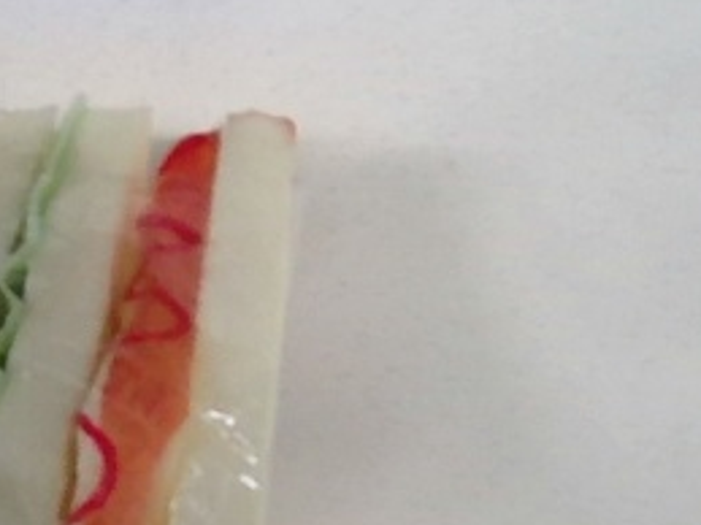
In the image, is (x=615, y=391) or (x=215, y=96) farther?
(x=615, y=391)

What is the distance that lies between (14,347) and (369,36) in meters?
0.10

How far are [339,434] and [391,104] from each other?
0.07 m

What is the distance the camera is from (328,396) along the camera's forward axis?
21.6cm

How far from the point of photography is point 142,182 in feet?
0.49

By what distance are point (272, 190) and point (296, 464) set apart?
0.08 metres

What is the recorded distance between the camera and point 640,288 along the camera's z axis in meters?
0.22

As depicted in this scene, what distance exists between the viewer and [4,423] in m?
0.12

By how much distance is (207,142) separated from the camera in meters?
0.16

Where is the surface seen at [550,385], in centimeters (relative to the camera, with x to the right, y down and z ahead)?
(4.0, 2.5, 22.1)

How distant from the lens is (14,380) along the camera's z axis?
0.12m

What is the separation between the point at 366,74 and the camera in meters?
0.20

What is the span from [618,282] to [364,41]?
0.223 ft

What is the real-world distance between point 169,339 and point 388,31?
9.2 centimetres

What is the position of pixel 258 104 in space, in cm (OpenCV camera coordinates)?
(-1.8, -2.9, 20.2)

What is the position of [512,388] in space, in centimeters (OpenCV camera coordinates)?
(3.2, 2.6, 22.0)

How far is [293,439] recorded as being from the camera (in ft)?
0.71

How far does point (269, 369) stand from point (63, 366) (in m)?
0.03

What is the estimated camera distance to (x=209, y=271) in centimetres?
14.0
